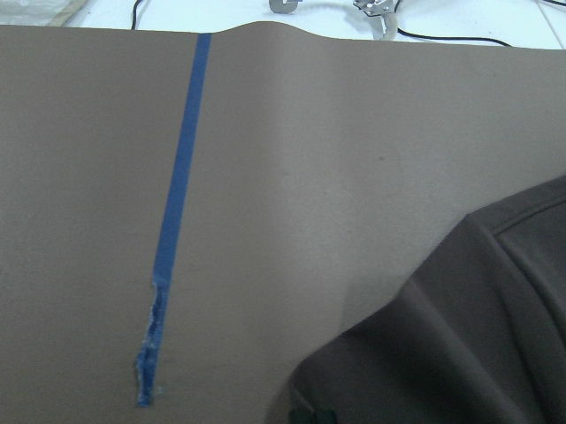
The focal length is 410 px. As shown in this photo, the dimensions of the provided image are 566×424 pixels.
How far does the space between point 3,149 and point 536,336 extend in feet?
1.022

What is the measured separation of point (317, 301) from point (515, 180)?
0.148 metres

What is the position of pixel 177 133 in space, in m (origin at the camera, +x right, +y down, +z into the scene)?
(-0.067, -0.051, 0.258)

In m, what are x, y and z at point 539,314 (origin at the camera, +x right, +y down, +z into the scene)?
(0.130, 0.051, 0.208)

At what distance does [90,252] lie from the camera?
213mm

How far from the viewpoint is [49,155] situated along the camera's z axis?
0.801 feet

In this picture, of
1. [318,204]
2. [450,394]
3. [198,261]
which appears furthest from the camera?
[318,204]

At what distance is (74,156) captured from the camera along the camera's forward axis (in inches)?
9.64

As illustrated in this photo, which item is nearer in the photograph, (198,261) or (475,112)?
(198,261)

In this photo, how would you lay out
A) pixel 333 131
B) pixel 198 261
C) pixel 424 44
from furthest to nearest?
pixel 424 44 > pixel 333 131 > pixel 198 261

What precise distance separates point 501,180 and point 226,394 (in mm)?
201

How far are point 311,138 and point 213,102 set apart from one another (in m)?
0.071

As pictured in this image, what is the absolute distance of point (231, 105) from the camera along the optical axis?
10.76 inches

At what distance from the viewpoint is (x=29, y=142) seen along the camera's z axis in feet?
0.817

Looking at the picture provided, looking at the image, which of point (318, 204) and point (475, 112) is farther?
point (475, 112)

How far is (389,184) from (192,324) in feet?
0.451

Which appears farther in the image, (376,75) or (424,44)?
(424,44)

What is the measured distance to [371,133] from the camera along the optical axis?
26.6 centimetres

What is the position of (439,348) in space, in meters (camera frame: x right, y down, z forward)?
(0.072, 0.062, 0.190)

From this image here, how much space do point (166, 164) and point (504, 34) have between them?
1.556ft

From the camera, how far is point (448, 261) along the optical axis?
22.1 cm

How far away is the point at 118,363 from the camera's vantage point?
0.186 metres

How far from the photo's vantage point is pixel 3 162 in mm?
240
